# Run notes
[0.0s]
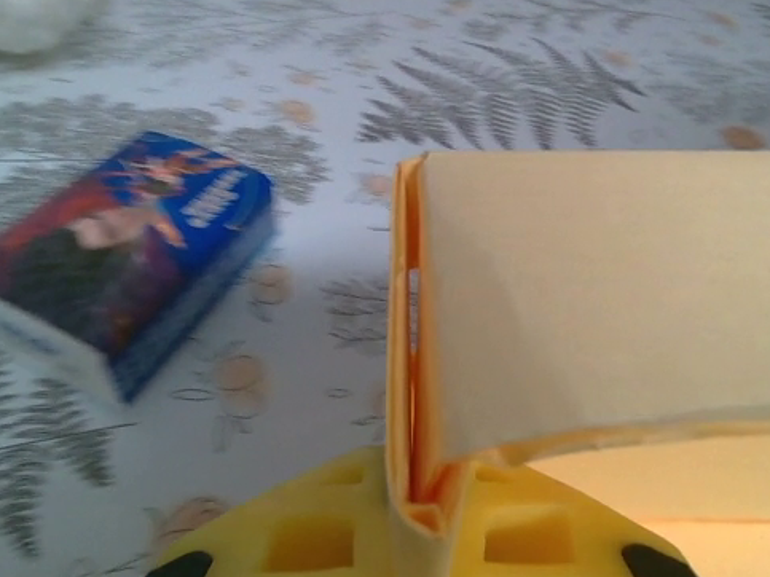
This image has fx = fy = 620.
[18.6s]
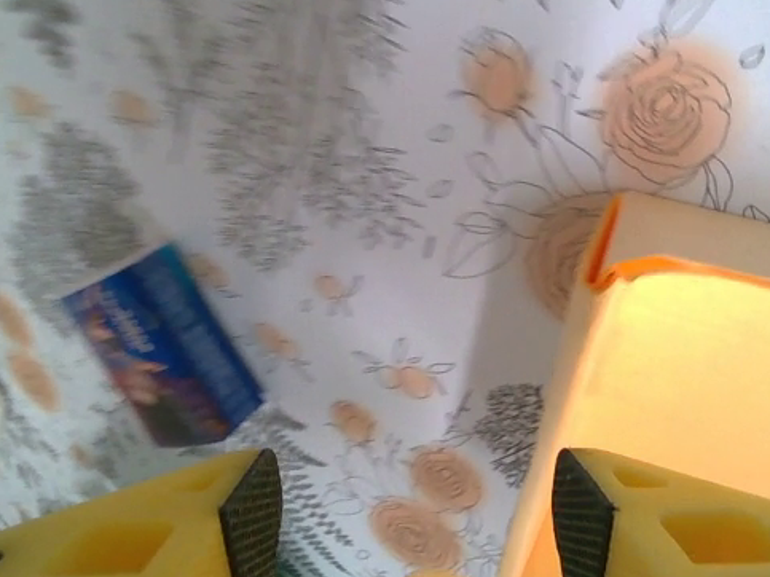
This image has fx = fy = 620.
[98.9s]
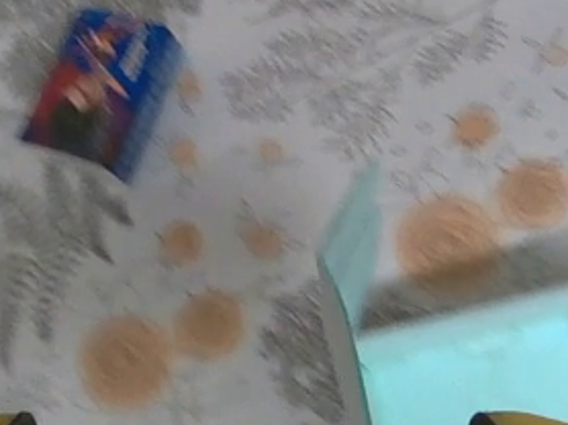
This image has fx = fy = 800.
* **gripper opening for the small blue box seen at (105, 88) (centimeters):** 5
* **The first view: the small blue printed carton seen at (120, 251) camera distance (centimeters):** 16
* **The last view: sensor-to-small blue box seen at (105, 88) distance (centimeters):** 36
